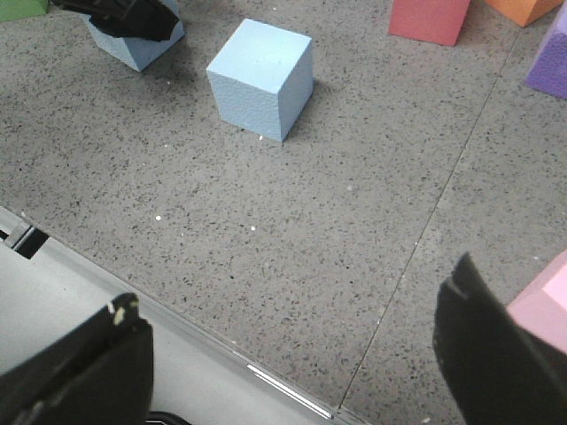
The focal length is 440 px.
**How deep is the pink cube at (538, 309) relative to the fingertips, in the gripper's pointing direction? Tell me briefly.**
10.9 cm from the fingertips.

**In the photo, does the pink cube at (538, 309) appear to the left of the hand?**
No

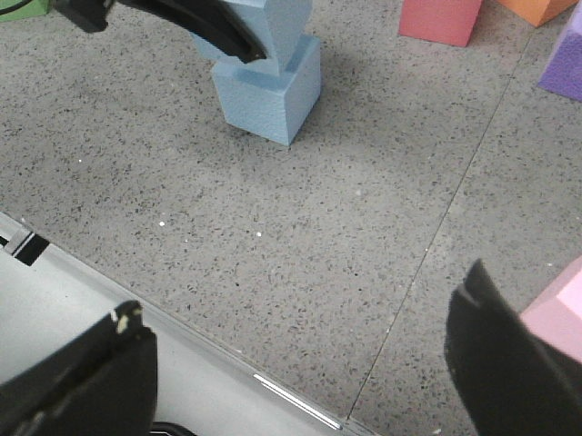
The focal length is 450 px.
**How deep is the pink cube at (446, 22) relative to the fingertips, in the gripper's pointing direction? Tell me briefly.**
30.8 cm from the fingertips.

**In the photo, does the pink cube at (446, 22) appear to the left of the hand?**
No

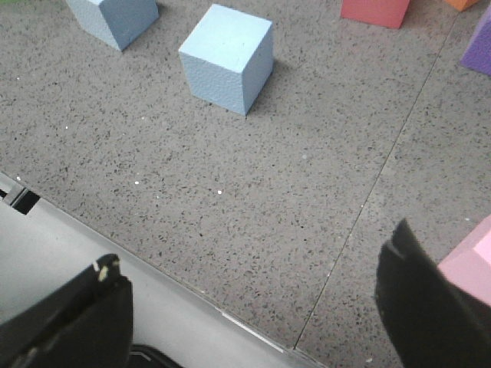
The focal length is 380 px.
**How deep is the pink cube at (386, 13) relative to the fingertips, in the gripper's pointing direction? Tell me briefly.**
30.4 cm from the fingertips.

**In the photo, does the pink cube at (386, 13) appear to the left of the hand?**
No

